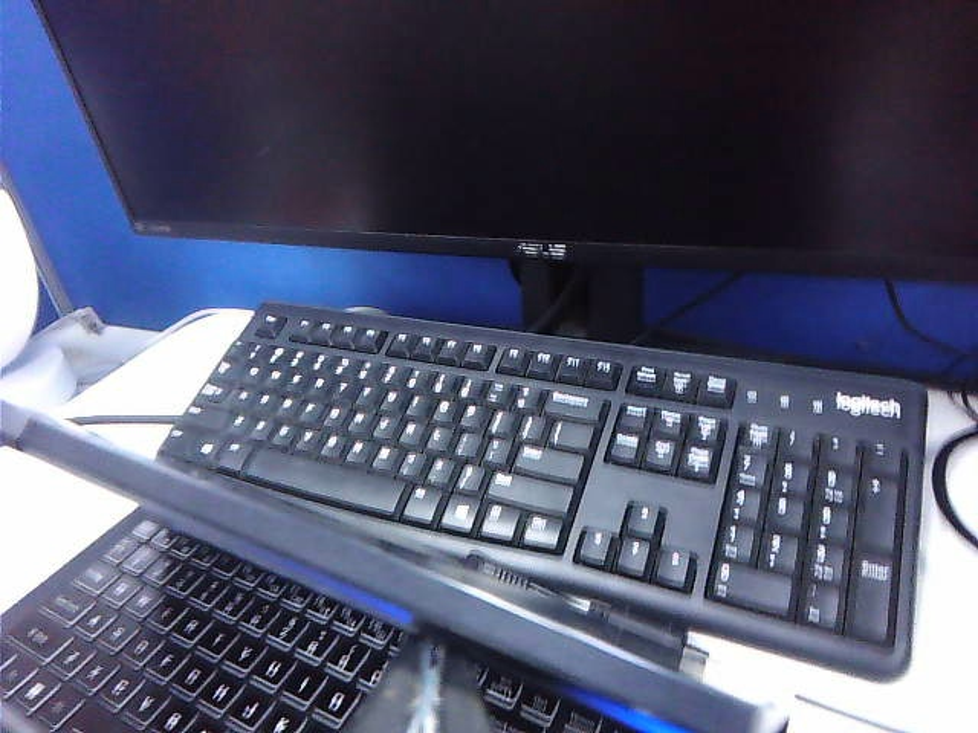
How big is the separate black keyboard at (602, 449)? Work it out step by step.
Physical size ≈ 43.4 cm
Opposite edges: (231, 347), (916, 537)
Apparent size = √((916 - 231)² + (537 - 347)²) = 711 px
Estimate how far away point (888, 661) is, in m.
0.28
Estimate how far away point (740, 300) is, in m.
0.49
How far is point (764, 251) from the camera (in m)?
0.32
